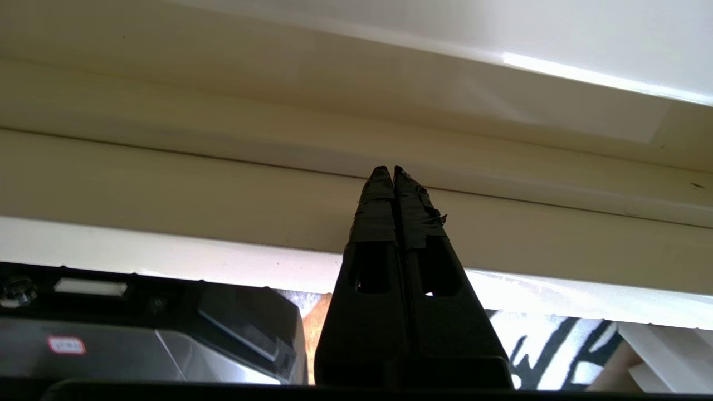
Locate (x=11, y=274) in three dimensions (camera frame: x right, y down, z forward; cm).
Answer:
(-38.0, 7.9, 38.9)

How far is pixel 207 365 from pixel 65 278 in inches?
7.44

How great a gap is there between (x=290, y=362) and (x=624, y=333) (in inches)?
28.16

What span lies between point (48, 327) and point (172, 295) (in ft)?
0.378

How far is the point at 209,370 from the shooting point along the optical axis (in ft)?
1.302

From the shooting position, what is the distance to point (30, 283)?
38.8 centimetres

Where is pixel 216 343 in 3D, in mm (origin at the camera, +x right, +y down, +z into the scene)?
(-156, 155, 391)

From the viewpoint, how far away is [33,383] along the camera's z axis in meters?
0.391

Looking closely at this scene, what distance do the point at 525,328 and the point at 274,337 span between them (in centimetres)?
53.8

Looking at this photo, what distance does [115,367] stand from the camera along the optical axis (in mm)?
386

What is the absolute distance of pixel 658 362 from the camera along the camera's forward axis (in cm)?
70.1

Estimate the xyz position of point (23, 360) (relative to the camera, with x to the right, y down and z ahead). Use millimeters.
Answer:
(-356, 167, 378)

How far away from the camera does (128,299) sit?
0.391 m

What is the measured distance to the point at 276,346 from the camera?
0.468 meters

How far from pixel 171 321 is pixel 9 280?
0.188 meters

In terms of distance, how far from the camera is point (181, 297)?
40.5 centimetres

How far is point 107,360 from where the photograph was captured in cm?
38.2

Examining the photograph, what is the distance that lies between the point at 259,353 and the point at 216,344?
0.064m
